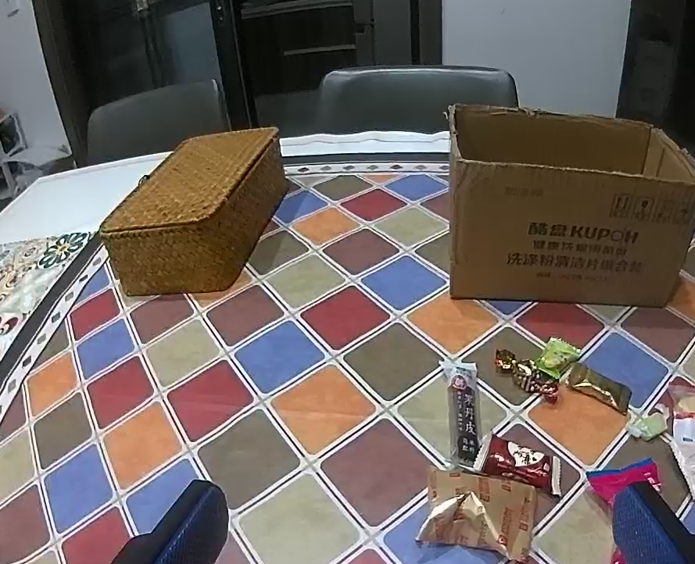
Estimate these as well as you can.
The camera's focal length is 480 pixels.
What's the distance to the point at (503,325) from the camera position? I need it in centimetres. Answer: 42.6 centimetres
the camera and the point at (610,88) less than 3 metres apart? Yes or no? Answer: yes
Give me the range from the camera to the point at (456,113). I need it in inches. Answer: 18.7 inches
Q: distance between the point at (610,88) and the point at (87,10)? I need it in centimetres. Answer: 197.8 centimetres
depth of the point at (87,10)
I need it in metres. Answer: 1.530 metres
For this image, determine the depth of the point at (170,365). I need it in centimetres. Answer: 44.0 centimetres
